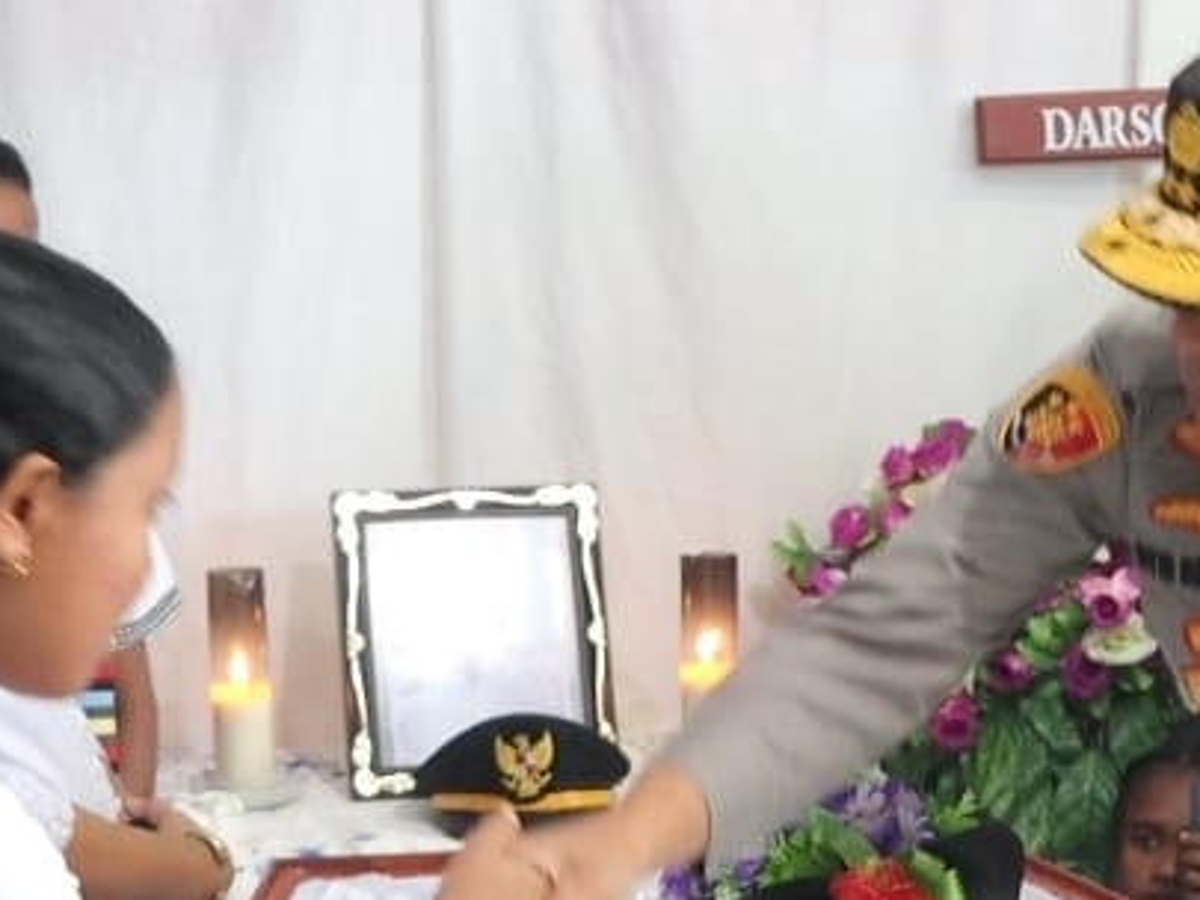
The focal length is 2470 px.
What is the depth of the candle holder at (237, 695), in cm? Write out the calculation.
Edges: (233, 566), (247, 795)
Physical size: about 30.7 cm
Size in the image = sqrt((247 - 233)^2 + (795 - 566)^2) = 229 px
Depth = focal length * physical size / size in the image = 2470 * 30.7 / 229 = 331.1 cm
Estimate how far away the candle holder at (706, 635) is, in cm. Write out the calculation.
Edges: (701, 551), (701, 698)
Physical size: about 19.9 cm
Size in the image = 698 - 551 = 147 px
Depth = focal length * physical size / size in the image = 2470 * 19.9 / 147 = 334.4 cm
